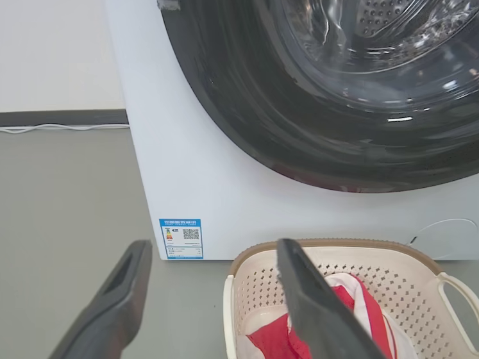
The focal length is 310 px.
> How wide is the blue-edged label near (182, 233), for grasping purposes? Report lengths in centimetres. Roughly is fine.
6 centimetres
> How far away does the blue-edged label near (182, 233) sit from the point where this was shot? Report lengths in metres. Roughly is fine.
0.50 metres
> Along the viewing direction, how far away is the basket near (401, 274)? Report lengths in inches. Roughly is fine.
17 inches
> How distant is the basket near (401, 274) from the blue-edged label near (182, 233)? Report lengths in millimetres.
331 millimetres
